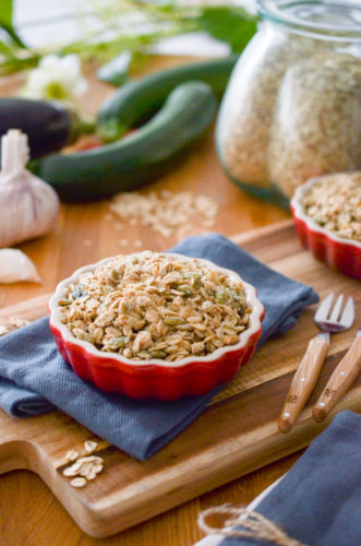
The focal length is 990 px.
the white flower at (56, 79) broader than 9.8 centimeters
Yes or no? no
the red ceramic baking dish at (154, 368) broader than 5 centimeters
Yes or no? yes
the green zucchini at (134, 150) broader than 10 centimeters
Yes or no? no
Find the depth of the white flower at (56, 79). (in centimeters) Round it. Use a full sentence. The estimated depth of the white flower at (56, 79) from the camera is 93 centimeters.
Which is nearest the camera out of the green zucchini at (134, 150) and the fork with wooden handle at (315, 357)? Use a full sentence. Checking the green zucchini at (134, 150) against the fork with wooden handle at (315, 357), the one with less depth is the fork with wooden handle.
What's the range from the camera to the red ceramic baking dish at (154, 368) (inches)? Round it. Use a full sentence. The red ceramic baking dish at (154, 368) sits 22 inches from the camera.
